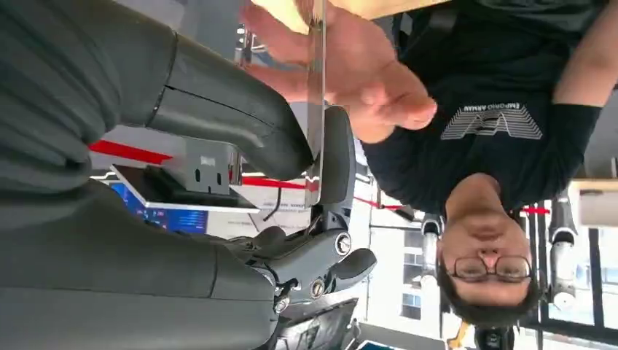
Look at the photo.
Input: What's the z-distance of the surface at (538, 42) from the camera (mm)? Format: JSON
Output: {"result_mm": 657}
Input: Give an estimate of the distance between the surface at (538, 42) and the surface at (507, 18). (in mm) Format: JSON
Output: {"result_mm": 88}
Input: What's the distance from my viewpoint to the surface at (576, 41) (mm)? Format: JSON
Output: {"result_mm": 661}
Input: Find how much deeper the surface at (584, 198) is than the surface at (570, 152) in this image. (in mm) Format: JSON
Output: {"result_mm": 1530}
Input: The surface at (507, 18) is how far from the camera (mm)? Format: JSON
Output: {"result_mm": 644}
Input: Camera distance of the surface at (572, 130) (mm)? Format: JSON
Output: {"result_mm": 680}
